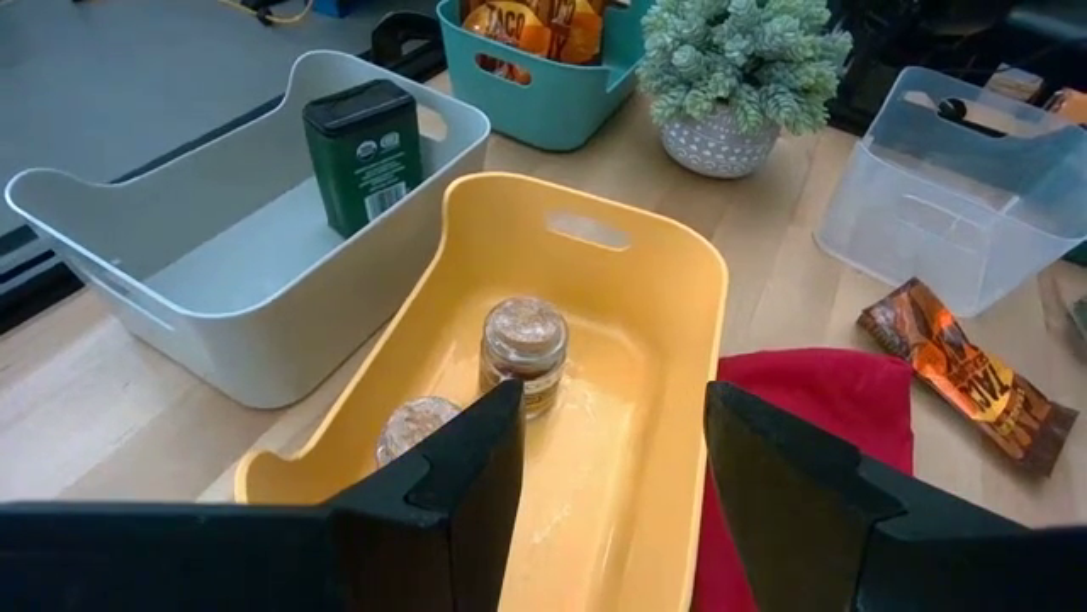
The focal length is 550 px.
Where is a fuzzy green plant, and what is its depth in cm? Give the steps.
Pixel: (737, 62)
Edges: (639, 89), (836, 89)
Span in the image = 836 - 639 = 197 px
Physical span ≈ 13.7 cm
Distance from the camera = focal length · physical span / span in the image = 550 · 13.7 / 197 = 38.2 cm
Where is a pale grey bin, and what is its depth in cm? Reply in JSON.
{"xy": [170, 255], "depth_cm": 31.2}
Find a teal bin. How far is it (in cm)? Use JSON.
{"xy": [576, 94], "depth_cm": 39.7}
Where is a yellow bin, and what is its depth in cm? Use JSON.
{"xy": [680, 306], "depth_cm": 28.5}
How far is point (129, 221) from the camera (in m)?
0.285
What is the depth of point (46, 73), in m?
1.899
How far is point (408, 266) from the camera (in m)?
0.289
